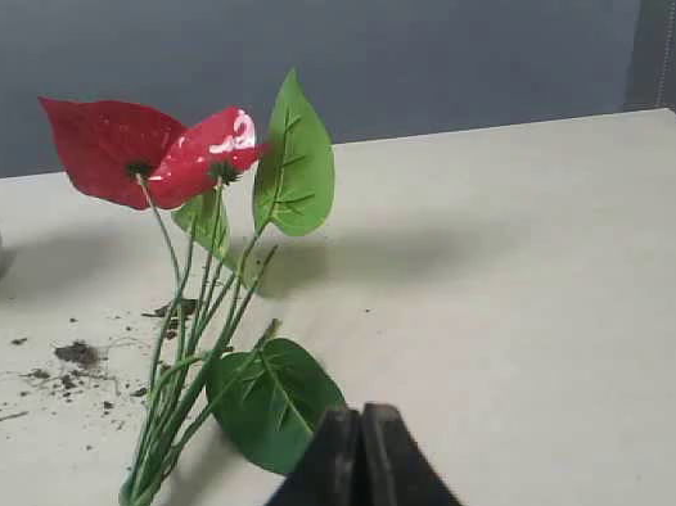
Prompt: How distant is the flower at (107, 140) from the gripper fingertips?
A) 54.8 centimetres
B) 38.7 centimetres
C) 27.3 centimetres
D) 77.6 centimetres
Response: B

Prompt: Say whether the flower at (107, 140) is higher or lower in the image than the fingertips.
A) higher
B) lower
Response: A

